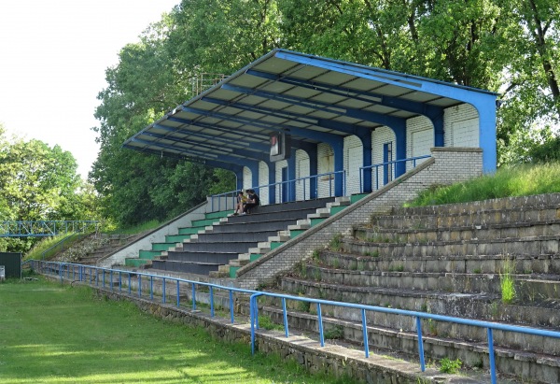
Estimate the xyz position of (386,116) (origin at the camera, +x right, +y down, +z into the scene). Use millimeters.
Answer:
(3440, -2433, 25359)

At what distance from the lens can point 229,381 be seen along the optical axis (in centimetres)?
1078

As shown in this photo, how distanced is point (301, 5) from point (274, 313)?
21625 mm

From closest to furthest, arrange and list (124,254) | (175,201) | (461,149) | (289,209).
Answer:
(461,149)
(289,209)
(124,254)
(175,201)

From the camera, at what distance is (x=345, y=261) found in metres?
17.7

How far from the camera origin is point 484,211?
49.2ft

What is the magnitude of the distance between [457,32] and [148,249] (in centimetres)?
1766

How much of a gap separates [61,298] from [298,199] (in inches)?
471

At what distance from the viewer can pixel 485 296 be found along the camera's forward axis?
11203mm

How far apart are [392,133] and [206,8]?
17672 millimetres

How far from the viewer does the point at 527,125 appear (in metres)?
31.6

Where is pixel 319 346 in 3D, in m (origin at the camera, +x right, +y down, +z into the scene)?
(0.57, 2.23, 11.41)

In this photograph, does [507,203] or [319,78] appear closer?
[507,203]

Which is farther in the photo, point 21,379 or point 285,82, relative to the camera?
point 285,82

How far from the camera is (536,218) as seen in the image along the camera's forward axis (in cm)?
1353

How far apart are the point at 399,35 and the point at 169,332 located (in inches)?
772

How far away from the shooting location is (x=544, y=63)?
1132 inches

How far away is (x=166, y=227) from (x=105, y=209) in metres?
19.8

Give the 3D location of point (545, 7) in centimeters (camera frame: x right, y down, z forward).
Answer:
(933, -646, 2767)

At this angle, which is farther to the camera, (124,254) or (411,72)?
(124,254)

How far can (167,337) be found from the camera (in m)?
15.5

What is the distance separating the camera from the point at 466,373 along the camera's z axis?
30.2 ft

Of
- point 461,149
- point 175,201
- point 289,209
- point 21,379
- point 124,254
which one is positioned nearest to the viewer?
point 21,379
